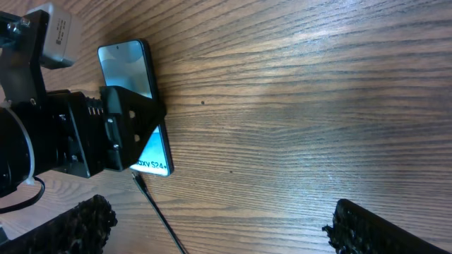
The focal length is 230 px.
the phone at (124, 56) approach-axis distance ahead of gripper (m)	0.18
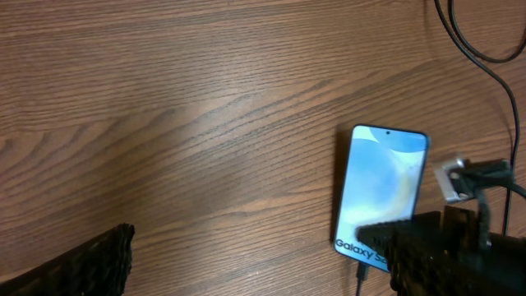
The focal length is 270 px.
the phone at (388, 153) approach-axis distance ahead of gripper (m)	0.18
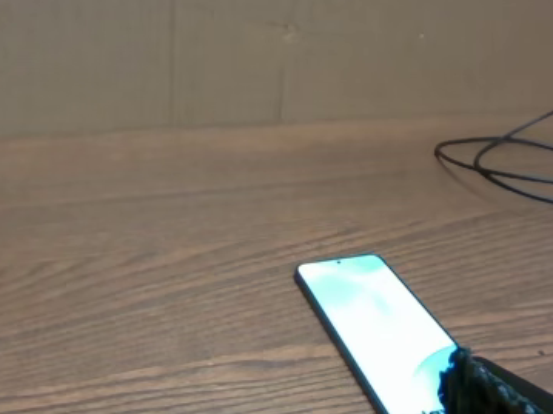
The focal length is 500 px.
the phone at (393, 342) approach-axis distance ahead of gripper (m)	0.18
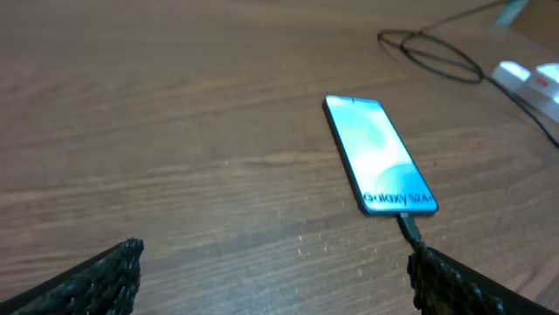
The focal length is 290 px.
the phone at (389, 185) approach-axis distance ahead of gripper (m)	0.15
